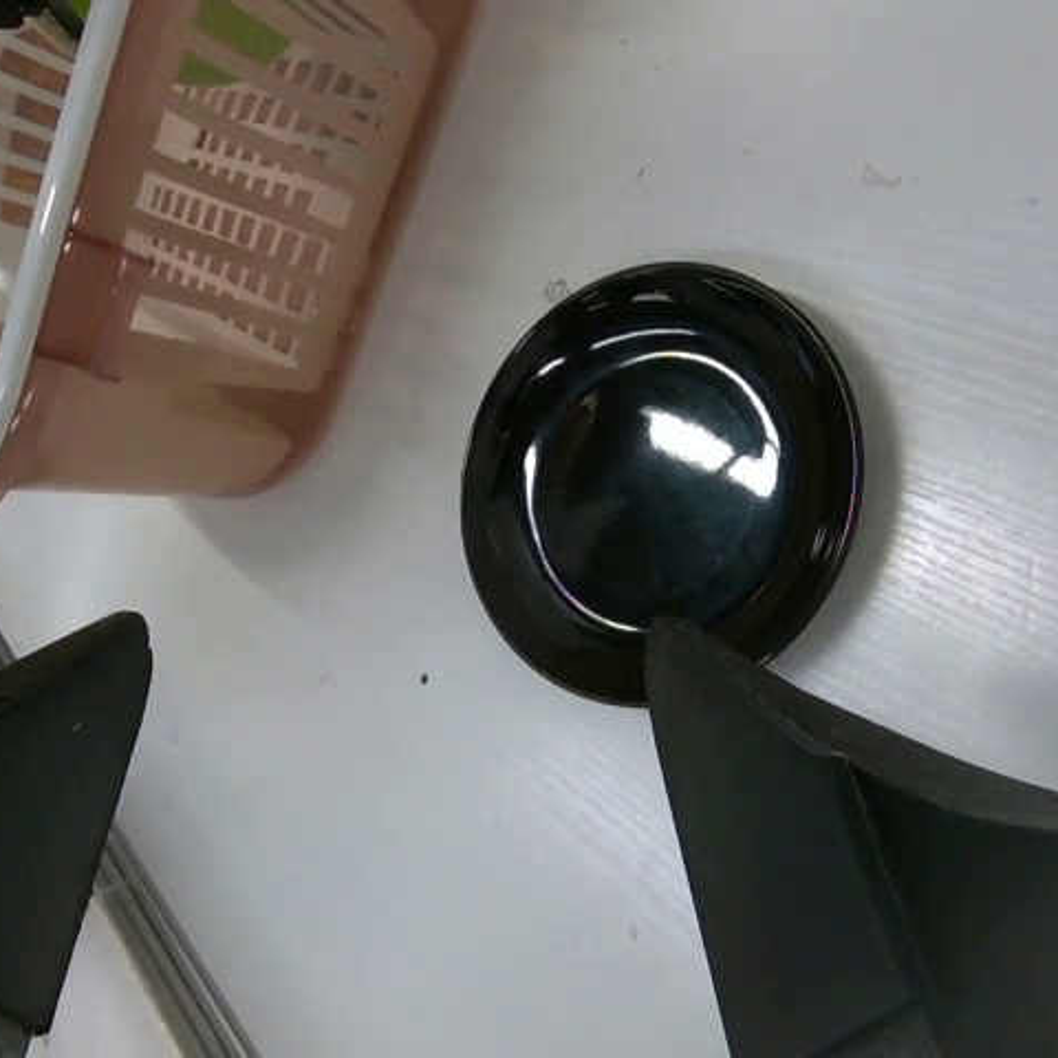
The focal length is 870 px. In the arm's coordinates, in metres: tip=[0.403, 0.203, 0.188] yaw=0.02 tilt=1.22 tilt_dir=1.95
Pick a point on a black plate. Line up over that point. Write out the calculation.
Black plate: at (662, 472)
Going straight down, the gripper lands at: (785, 664)
Offset right in the image ≈ -0.034 m
Offset up in the image ≈ 0.066 m
Image right, in the arm's axes = (cos(yaw), sin(yaw)) = (cos(0.02), sin(0.02)) = (1.000, 0.020)
Image up, in the arm's axes = (-sin(yaw), cos(yaw)) = (-0.020, 1.000)
Move = offset right · image right + offset up · image up = -0.034 · (1.000, 0.020) + 0.066 · (-0.020, 1.000) = (-0.035, 0.065) m
Goal = tip + move = (0.403, 0.203) + (-0.035, 0.065) = (0.368, 0.268) m
Length of the move = √((-0.035)² + 0.065²) = 0.074 m
Lined up before moving (within 0.02 m)? 0.074 ≥ 0.02, so no
